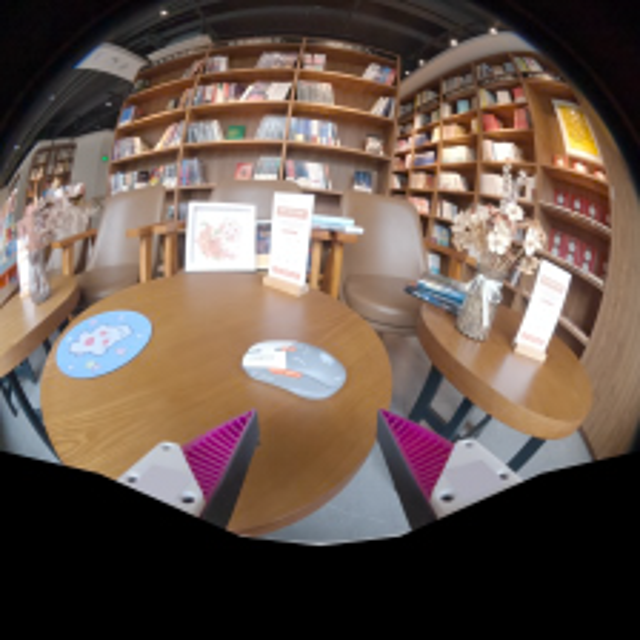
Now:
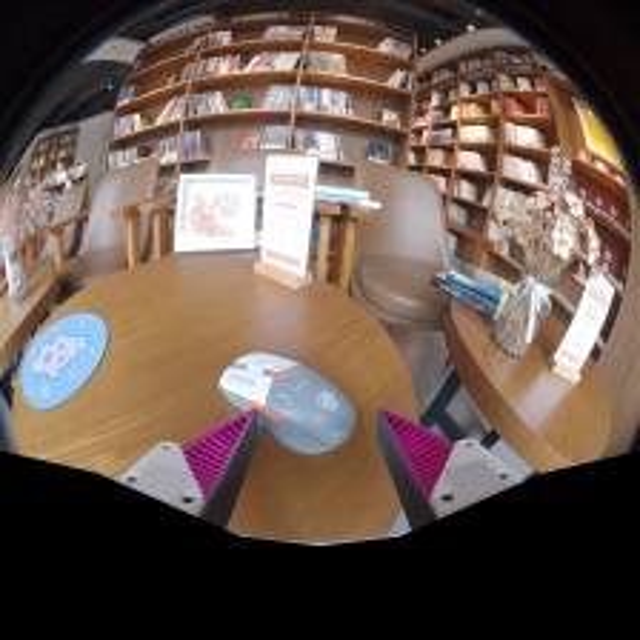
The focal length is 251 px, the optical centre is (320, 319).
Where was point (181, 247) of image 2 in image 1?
[191, 267]
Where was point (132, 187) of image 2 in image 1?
[141, 209]
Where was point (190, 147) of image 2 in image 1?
[188, 174]
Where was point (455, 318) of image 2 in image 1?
[424, 316]
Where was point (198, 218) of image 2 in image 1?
[205, 242]
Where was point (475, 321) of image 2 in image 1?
[442, 317]
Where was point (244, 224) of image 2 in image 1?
[245, 248]
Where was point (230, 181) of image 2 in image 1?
[233, 210]
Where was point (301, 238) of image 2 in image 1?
[301, 257]
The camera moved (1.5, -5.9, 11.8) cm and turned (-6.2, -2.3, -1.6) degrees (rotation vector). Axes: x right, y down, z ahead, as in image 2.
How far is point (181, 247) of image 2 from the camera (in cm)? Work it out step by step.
Same point in image 1: (191, 267)
Lens distortion: too large to triangulate
Depth by eye: about 72.0 cm
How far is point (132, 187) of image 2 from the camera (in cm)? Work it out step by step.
Same point in image 1: (141, 209)
Lens distortion: too large to triangulate
Depth by eye: about 78.0 cm
